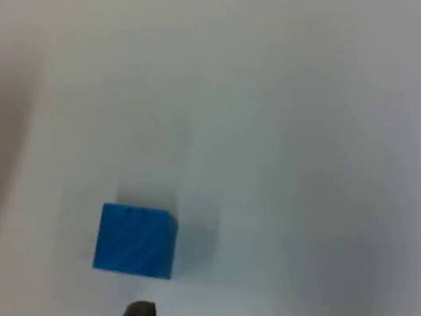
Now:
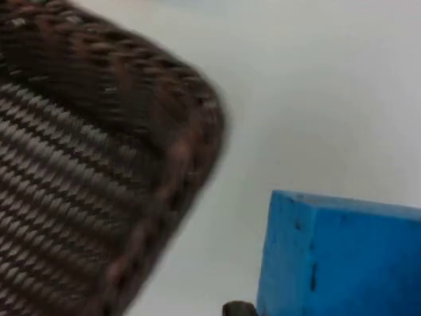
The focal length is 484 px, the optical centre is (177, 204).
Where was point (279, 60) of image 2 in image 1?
[70, 31]
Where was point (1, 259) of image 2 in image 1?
out of view
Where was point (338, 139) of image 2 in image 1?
[136, 86]
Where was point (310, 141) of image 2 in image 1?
[113, 95]
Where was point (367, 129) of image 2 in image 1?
[158, 69]
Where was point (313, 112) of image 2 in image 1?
[109, 69]
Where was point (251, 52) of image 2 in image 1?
[43, 31]
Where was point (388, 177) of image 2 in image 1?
[185, 106]
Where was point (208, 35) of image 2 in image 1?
[1, 27]
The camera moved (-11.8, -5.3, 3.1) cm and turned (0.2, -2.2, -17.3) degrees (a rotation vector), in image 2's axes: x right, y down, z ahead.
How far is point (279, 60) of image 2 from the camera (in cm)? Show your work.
Same point in image 1: (70, 31)
Lens distortion: small
Corrected for the turn = (70, 31) rotated by (-0.2, 2.2, 17.3) degrees = (145, 13)
Shift in x = 145 - 279 = -134 px
Pixels from centre = 145 - 177 = -32 px
Depth = (focal length * move right - pixels from centre * move ahead) / shift = (484 * (-11.8) - (-32) * 3.1) / (-134) = (-5711.2 - (-99.2)) / (-134) = -5612 / (-134) = 41.9 cm
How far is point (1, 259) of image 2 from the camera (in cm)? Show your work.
Same point in image 1: out of view, so can't triangulate
Estimated depth ~ 39.2 cm
